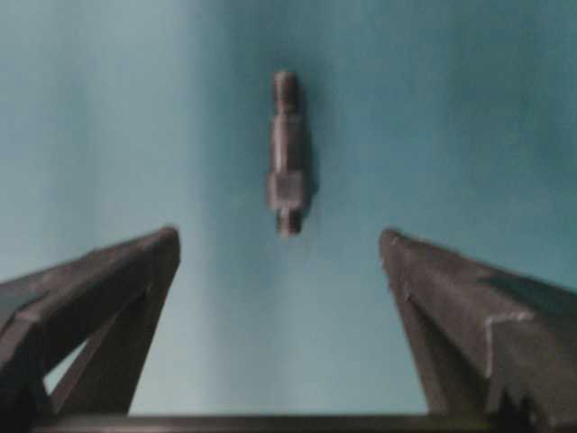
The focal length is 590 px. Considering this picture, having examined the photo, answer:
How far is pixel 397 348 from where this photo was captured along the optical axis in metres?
0.270

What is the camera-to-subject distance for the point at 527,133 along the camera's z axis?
250 mm

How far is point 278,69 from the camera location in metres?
0.243

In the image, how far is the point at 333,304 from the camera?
265mm

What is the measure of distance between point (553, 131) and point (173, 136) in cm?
16.2

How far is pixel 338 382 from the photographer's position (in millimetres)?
273

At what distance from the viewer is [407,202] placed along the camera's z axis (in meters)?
0.256

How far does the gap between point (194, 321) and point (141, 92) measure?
10.3 cm

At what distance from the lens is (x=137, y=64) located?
0.793ft

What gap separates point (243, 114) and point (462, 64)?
93 millimetres

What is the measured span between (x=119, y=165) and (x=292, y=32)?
0.092 metres

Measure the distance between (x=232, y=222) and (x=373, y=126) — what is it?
0.073 meters

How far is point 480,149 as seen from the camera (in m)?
0.251

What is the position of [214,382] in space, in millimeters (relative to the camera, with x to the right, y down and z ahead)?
(-33, 73, 272)

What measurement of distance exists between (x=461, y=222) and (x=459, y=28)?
0.268 ft

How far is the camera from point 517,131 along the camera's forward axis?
250 mm

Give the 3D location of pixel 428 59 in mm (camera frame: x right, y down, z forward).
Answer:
(60, -68, 243)

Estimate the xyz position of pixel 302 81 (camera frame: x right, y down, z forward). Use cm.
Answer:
(0.7, -6.0, 24.4)
